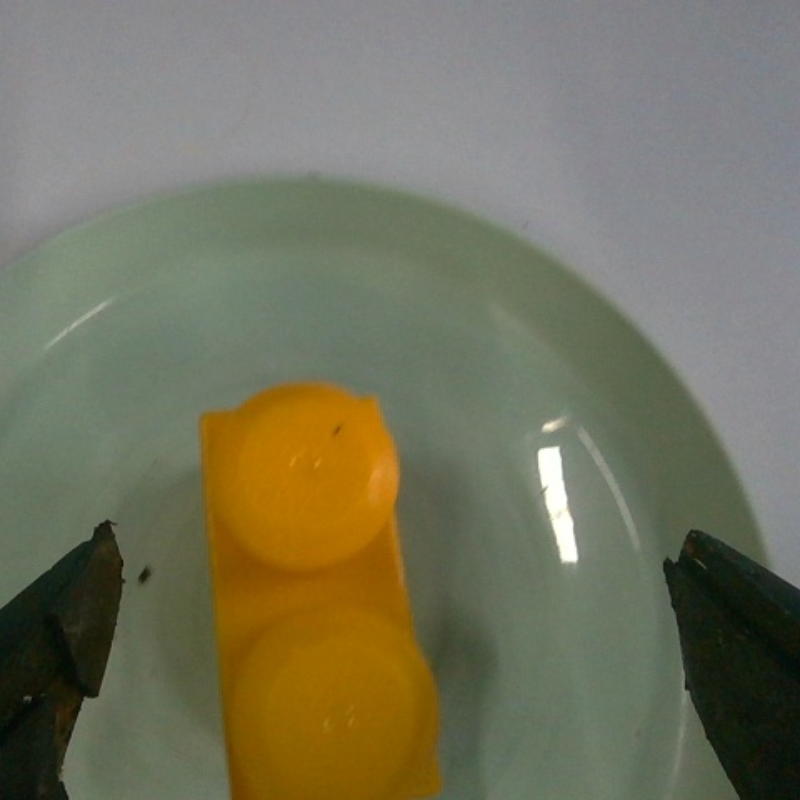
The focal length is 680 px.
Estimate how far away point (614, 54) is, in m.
0.205
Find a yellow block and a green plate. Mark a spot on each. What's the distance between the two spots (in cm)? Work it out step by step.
Yellow block: at (314, 587), depth ≈ 9.0 cm
Green plate: at (34, 350), depth ≈ 14.1 cm
Gap in the image plane ≈ 7.0 cm
Depth gap = 14.1 − 9.0 = 5.1 cm
Straight-line distance = √(gap in the image plane² + depth gap²) = √(7.0² + 5.1²) = 8.7 cm
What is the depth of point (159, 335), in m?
0.146
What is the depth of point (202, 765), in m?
0.125
